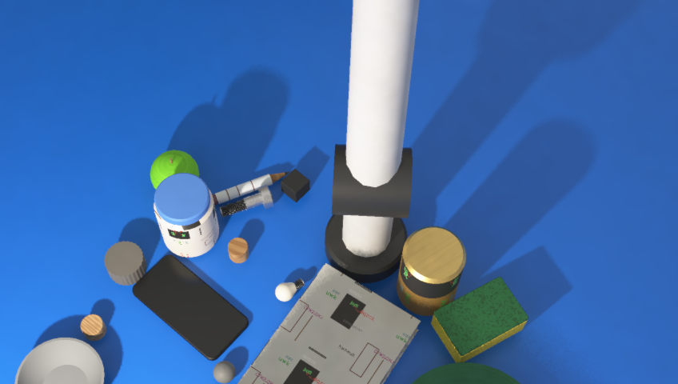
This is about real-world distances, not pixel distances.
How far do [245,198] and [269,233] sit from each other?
56mm

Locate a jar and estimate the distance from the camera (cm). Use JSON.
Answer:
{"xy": [186, 214], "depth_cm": 115.4}

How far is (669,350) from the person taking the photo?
3.912 ft

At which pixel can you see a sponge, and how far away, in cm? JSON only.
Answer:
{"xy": [479, 320], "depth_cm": 116.5}

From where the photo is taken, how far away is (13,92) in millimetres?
1356

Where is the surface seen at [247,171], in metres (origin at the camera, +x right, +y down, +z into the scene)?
(-0.123, -0.027, 1.302)

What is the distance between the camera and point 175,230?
3.836ft

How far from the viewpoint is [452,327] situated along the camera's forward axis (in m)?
1.16

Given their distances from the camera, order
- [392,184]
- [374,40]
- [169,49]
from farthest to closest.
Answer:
[169,49]
[392,184]
[374,40]

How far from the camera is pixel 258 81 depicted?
137.2cm

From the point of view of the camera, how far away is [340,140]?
1328mm

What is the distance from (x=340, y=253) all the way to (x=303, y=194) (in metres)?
0.11

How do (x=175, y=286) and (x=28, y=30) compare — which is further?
(x=28, y=30)

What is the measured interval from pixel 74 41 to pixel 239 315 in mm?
495

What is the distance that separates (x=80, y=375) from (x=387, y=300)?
383 mm

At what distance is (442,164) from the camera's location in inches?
51.69

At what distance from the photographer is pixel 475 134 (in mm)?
1336

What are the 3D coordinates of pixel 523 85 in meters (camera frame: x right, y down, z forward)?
(0.261, -0.151, 1.377)

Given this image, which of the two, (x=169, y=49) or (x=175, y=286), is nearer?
(x=175, y=286)
